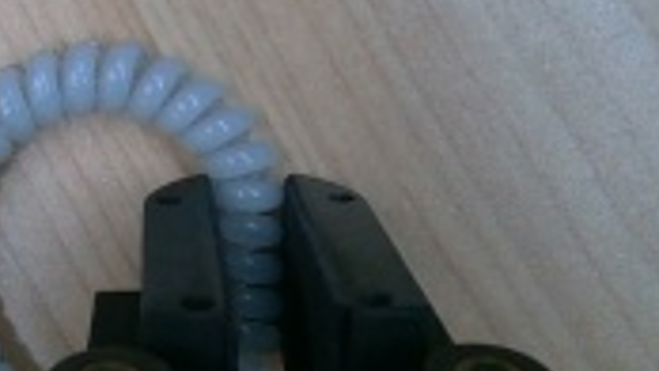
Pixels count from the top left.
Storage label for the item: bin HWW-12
Operator: How far is it from the coil at x=1, y=138 over to the spot at pixel x=320, y=96? I need it in centimeters.
Robot: 4.1
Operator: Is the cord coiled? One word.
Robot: Yes
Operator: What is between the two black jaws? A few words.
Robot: Part of the grey coiled cord
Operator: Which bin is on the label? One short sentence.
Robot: The label says bin HWW-12.
Operator: Estimate how far from the lens the coil at x=1, y=138 is. I need it in centimeters.
Robot: 8.9
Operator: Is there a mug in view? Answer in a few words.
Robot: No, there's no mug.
